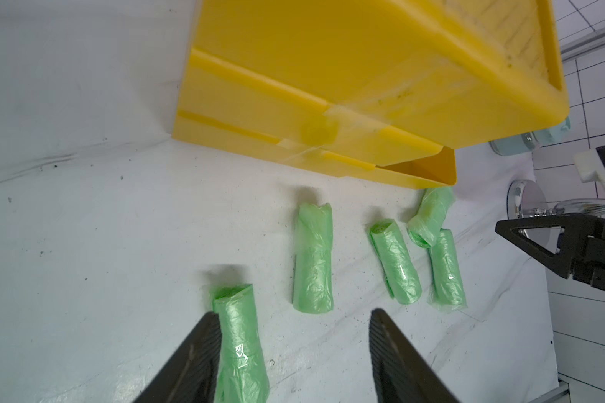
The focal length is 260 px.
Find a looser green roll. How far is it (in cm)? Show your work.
Pixel: (403, 279)
Edges: (383, 266), (410, 257)
Size in the image = sqrt((410 - 383)**2 + (266 - 257)**2) = 28 px
True size ~ 3.7 cm
Distance from the camera = focal length * true size / size in the image = 260 * 3.7 / 28 = 34.4 cm
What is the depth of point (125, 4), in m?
0.252
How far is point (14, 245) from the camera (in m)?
0.192
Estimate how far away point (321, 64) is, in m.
0.120
